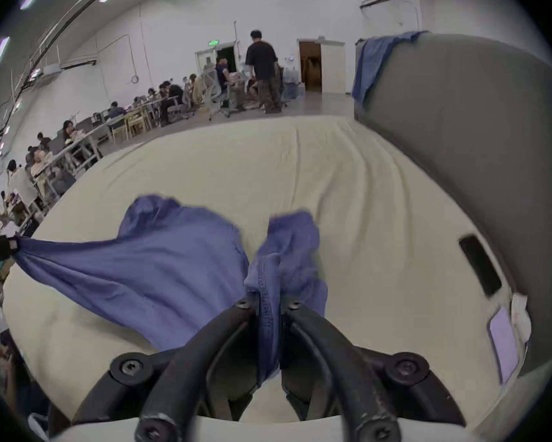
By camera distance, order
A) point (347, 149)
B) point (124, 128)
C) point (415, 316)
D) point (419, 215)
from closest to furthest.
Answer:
1. point (415, 316)
2. point (419, 215)
3. point (347, 149)
4. point (124, 128)

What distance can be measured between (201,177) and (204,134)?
1.769 ft

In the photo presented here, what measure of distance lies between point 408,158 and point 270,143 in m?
0.551

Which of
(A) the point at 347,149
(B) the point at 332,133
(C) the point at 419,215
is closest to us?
(C) the point at 419,215

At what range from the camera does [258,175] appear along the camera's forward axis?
0.521 metres

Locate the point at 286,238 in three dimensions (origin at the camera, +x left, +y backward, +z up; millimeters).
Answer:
(-18, -315, -30)

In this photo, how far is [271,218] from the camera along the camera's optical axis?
385 mm

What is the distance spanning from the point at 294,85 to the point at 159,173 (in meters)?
5.584

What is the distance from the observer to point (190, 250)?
12.21 inches

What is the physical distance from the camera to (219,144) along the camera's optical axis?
749mm

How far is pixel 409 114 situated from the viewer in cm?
49.0

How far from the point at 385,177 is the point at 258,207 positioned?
37.9 cm

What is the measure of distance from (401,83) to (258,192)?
0.695 metres

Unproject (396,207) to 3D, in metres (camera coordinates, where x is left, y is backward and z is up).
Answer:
(-0.290, -0.385, 0.031)

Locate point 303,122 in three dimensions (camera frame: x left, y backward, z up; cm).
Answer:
(-15.6, -90.6, 53.3)

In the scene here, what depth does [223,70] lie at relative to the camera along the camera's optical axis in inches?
106.20

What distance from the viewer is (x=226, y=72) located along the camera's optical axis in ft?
9.043

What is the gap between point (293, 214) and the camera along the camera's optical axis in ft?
1.242

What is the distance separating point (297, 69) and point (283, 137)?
6.481 meters

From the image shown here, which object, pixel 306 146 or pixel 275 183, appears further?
pixel 306 146

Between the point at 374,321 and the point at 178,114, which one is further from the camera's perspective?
the point at 178,114

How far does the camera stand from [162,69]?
430.0 centimetres

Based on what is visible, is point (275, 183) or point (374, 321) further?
point (275, 183)
